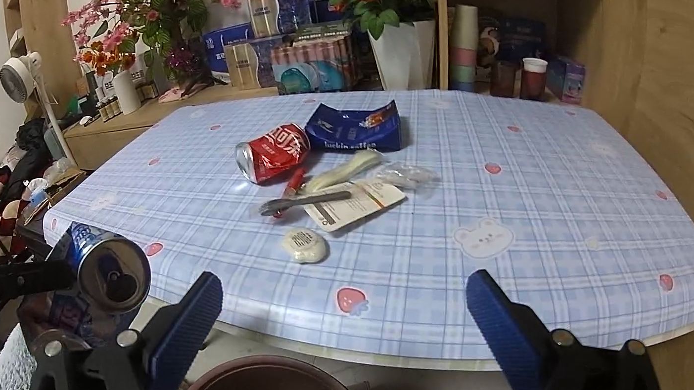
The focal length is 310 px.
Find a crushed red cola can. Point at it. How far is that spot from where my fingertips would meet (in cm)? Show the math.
Where the fingertips would meet: at (348, 274), depth ≈ 12.9 cm
Crushed red cola can: at (283, 148), depth ≈ 43.7 cm
Forward = object depth - fingertip depth = 43.7 - 12.9 = 30.8 cm
Right of the fingertips ≈ -9.2 cm
Down from the fingertips ≈ -9.7 cm
Total distance = sqrt(forward^2 + right^2 + down^2) = sqrt(30.8^2 + (-9.2)^2 + (-9.7)^2) = 33.6 cm
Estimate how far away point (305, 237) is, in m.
0.307
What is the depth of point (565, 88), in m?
0.634
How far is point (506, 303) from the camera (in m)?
0.086
